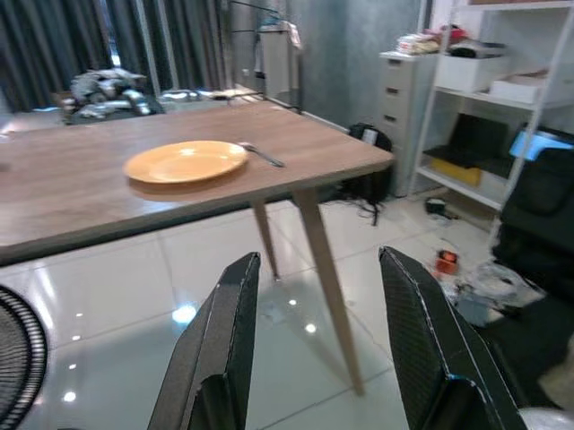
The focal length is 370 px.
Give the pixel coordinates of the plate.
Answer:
(186, 161)

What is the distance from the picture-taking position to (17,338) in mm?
649

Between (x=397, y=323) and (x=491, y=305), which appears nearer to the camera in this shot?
(x=397, y=323)

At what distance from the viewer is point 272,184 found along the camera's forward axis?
553 millimetres

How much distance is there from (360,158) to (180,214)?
326mm

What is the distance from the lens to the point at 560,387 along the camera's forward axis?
95.3 centimetres

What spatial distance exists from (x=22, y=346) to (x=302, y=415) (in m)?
0.638

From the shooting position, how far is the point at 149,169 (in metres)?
0.607

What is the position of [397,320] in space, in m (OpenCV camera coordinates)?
(0.028, 0.028, 0.094)

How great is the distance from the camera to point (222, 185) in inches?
21.79

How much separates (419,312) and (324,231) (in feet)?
2.207

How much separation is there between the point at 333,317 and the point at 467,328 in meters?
0.790

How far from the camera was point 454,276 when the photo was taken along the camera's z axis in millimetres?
1386

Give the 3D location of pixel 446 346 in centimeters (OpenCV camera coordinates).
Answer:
(3.1, 2.6, 7.1)

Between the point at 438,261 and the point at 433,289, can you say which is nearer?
the point at 433,289

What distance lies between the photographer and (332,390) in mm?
968

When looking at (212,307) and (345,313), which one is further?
(345,313)

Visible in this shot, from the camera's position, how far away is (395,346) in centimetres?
9.8
